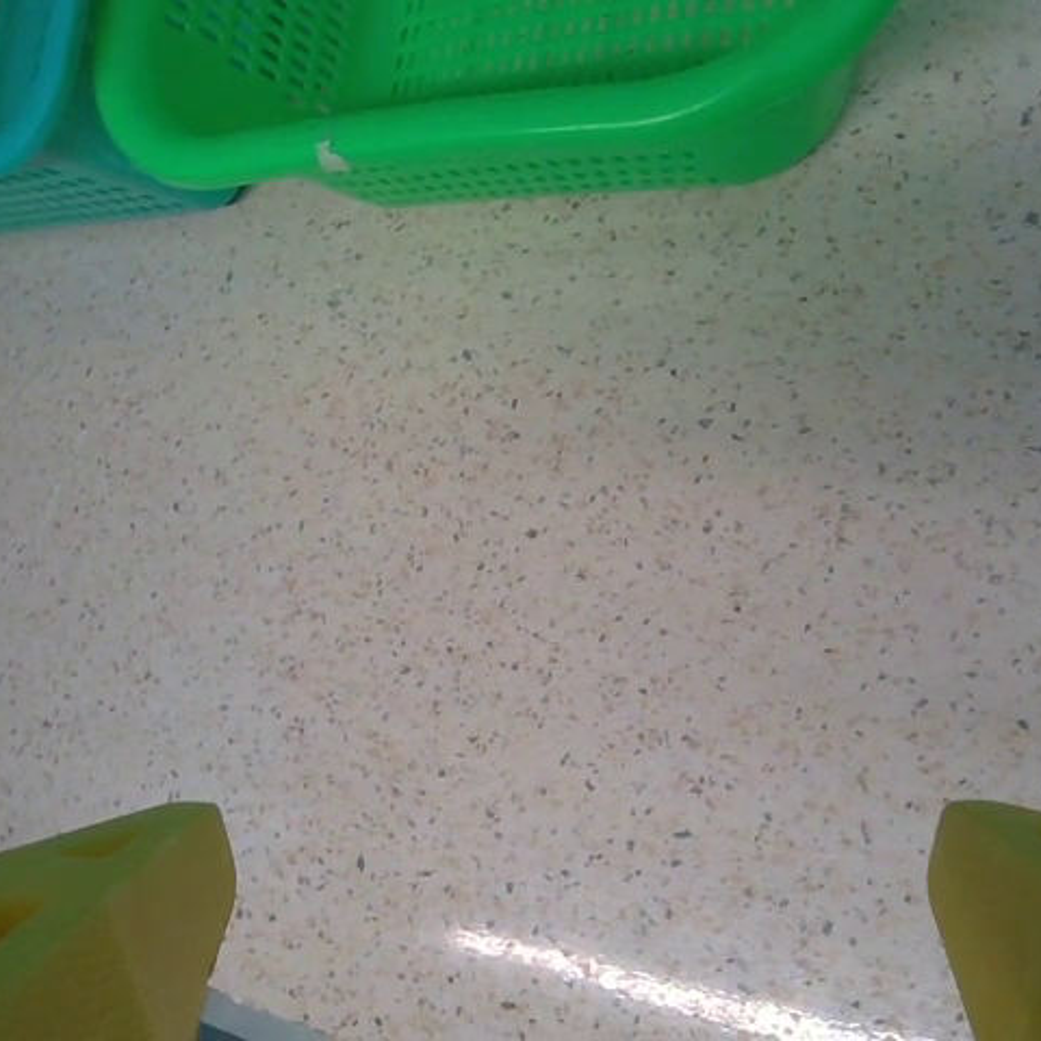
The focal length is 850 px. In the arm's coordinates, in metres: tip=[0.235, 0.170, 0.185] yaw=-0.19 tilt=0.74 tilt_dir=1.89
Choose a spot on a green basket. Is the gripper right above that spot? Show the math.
Green basket: pixel (276, 96)
Where the gripper would land: (819, 740)
Gap right in the picture ≈ -0.178 m
Gap up in the picture ≈ 0.237 m
Picture right, in the arm's axes = (cos(yaw), sin(yaw)) = (cos(-0.19), sin(-0.19)) = (0.982, -0.189)
Picture up, in the arm's axes = (-sin(yaw), cos(yaw)) = (0.189, 0.982)
Move = gap right × picture right + gap up × picture up = -0.178 × (0.982, -0.189) + 0.237 × (0.189, 0.982) = (-0.130, 0.266) m
Goal = tip + move = (0.235, 0.170) + (-0.130, 0.266) = (0.105, 0.436) m
Distance to move = √((-0.130)² + 0.266²) = 0.296 m
Lined up (within 0.02 m)? 0.296 ≥ 0.02, so no
